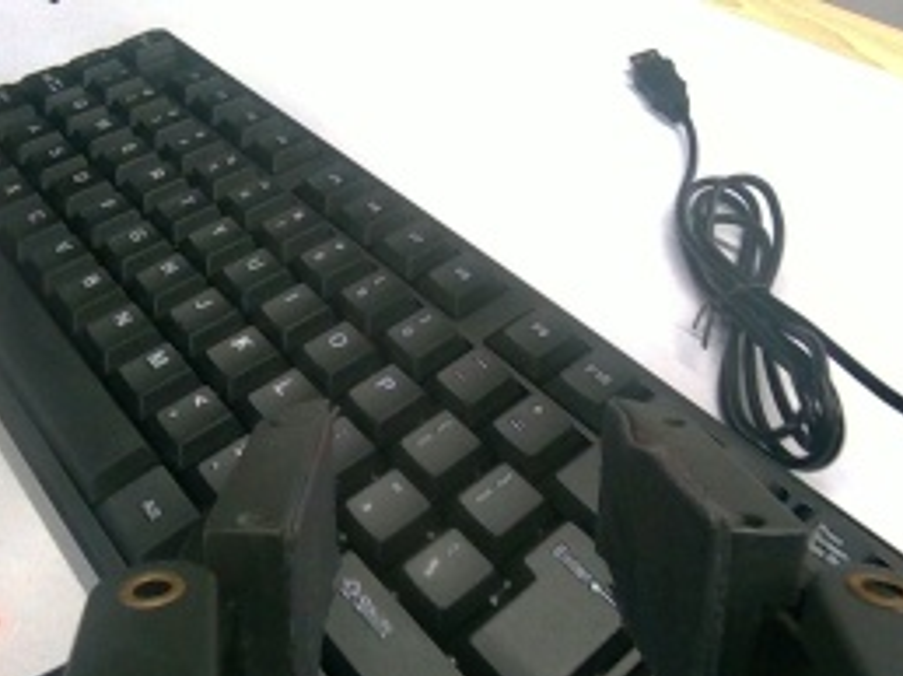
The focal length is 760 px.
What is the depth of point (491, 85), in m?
0.308
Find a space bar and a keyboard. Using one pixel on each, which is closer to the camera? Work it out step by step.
Space bar: pixel (99, 446), depth ≈ 17.0 cm
Keyboard: pixel (183, 278), depth ≈ 20.3 cm
Comparison: 17.0 < 20.3
Answer: space bar
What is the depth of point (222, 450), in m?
0.173
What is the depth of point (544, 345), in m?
0.184
